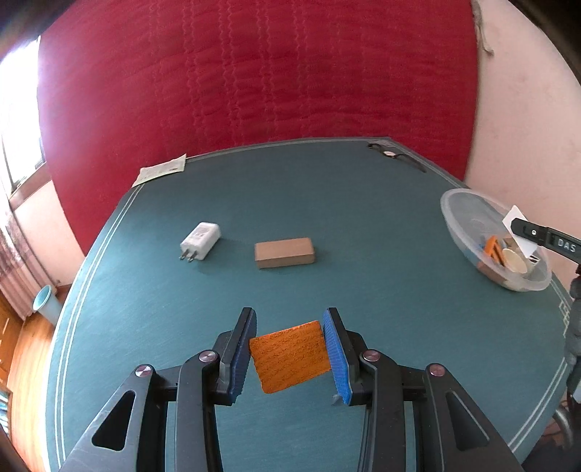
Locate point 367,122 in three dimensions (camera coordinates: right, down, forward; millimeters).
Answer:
(234, -413, 580)

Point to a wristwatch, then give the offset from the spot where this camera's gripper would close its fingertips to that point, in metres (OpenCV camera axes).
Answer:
(394, 155), offset (0.248, -0.279, 0.336)

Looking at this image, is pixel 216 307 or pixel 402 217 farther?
pixel 402 217

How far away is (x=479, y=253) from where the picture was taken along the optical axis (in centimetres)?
18.7

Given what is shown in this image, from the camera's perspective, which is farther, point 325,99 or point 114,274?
point 325,99

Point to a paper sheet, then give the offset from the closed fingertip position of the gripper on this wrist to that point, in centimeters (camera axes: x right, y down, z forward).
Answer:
(161,171), offset (-32.4, -24.3, 33.0)

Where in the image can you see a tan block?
[284, 252]

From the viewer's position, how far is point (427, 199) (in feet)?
1.080

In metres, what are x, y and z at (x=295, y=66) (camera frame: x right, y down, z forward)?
(0.009, -0.510, 0.443)

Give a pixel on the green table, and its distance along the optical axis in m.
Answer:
(381, 254), 0.239 m

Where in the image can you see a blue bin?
(46, 303)

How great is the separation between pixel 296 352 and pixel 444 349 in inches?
5.65

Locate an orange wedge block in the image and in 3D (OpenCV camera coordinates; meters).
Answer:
(290, 355), at (-0.001, 0.049, 0.103)

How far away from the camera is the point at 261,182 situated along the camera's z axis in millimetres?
378

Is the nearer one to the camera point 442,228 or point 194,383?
point 194,383

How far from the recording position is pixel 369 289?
0.675ft

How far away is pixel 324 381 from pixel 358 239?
0.168m

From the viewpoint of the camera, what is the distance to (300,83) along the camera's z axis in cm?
48.1

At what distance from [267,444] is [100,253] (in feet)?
1.151

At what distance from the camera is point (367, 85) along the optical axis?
1.636 ft

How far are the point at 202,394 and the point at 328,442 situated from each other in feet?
0.370

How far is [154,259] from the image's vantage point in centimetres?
24.7

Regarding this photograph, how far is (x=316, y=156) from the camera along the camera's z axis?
466 millimetres
